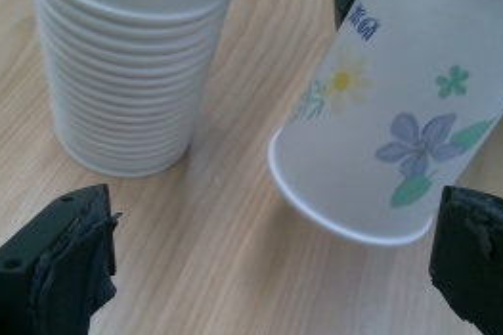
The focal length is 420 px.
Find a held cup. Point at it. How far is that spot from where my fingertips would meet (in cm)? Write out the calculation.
Where the fingertips would meet: at (268, 210), depth ≈ 11.2 cm
Held cup: at (419, 117), depth ≈ 12.0 cm
Ahead = object depth − fingertip depth = 12.0 − 11.2 = 0.8 cm
Right of the fingertips ≈ 4.5 cm
Down from the fingertips ≈ -2.7 cm
Total distance = √(ahead² + right² + down²) = √(0.8² + 4.5² + (-2.7)²) = 5.3 cm
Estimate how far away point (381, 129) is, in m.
0.125
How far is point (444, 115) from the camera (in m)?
0.119
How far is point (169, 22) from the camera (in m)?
0.136
